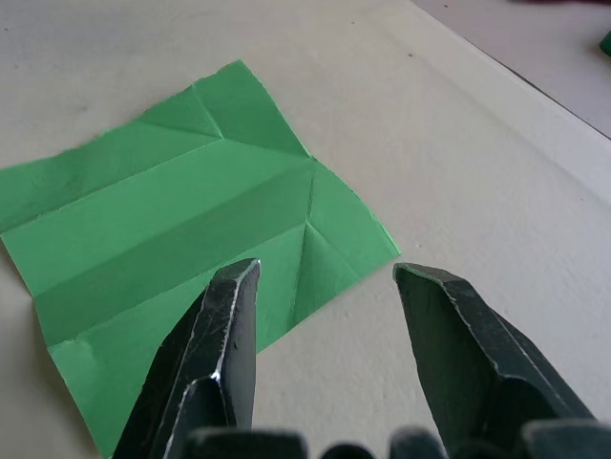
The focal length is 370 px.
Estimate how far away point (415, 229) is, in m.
0.166
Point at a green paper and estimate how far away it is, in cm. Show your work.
Location: (119, 225)
Endpoints: (41, 322), (300, 143)
Apparent size = sqrt((300 - 41)^2 + (322 - 143)^2) = 315 px
True size: about 13.7 cm
Depth = focal length * true size / apparent size = 370 * 13.7 / 315 = 16.1 cm
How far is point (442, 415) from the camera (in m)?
0.072
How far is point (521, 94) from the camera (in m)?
0.234
